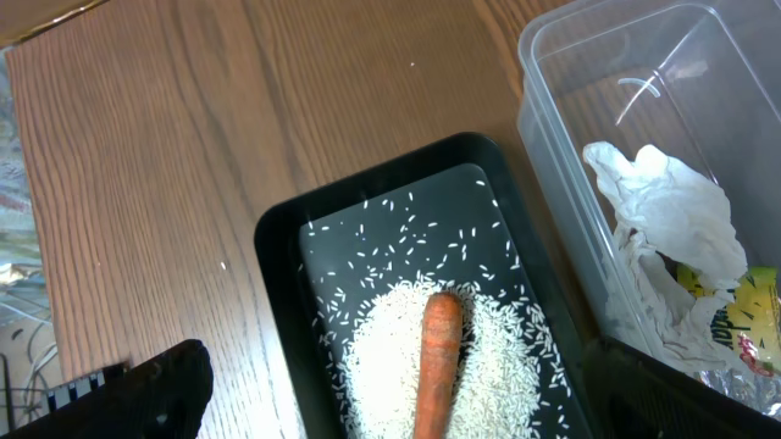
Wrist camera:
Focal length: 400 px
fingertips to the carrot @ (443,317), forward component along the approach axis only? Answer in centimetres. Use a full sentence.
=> Along the gripper's pointing direction, the carrot @ (443,317) lies ahead of the fingertips by 14.0 centimetres.
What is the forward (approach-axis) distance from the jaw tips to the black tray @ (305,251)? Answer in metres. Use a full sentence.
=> In the gripper's forward direction, the gap from the tips to the black tray @ (305,251) measures 0.204 metres.
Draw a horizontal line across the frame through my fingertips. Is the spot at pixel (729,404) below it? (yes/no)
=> Yes.
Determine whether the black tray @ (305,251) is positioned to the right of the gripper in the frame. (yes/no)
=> no
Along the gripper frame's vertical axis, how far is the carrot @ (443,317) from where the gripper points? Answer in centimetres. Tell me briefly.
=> Move 10.4 centimetres down.
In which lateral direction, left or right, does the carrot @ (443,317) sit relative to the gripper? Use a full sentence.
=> In the photo, the carrot @ (443,317) is found to the right of the gripper.
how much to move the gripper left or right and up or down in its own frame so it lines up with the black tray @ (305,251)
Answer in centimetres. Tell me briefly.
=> It's 7.0 centimetres to the left and 9.1 centimetres down.
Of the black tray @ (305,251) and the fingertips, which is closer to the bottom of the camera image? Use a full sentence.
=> The fingertips are nearer the bottom of the camera image than the black tray @ (305,251).
